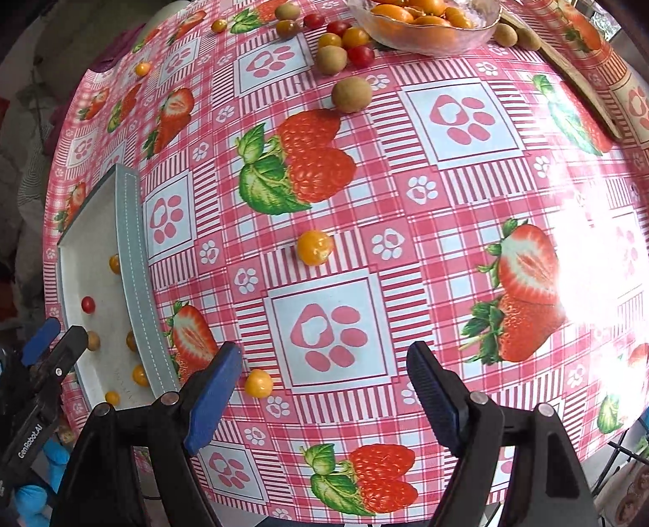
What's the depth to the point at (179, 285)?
19.5 cm
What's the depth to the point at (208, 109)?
20.2 cm
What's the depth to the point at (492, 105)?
13.5 cm
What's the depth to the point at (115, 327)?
21.7 cm
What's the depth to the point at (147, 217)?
21.4 cm
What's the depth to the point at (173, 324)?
19.7 cm
